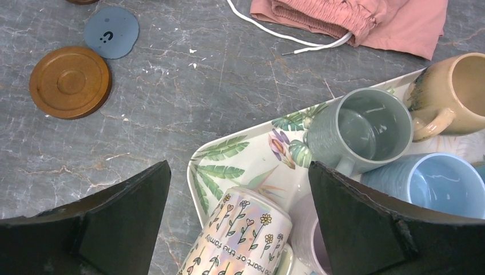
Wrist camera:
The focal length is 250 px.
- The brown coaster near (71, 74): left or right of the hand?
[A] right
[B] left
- B
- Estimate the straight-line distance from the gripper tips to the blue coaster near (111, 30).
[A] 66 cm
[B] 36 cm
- B
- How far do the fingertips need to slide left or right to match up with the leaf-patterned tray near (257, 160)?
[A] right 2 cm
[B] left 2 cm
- A
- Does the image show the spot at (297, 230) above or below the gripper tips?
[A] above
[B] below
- B
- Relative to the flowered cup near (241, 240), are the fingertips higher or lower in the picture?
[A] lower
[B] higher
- B
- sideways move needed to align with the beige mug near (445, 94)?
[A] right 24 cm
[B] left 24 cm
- A
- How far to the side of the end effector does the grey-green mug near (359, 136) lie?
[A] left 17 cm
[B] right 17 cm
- B
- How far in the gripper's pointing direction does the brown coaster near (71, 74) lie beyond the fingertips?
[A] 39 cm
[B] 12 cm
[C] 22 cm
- C
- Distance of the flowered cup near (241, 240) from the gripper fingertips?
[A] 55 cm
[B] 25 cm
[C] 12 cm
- C
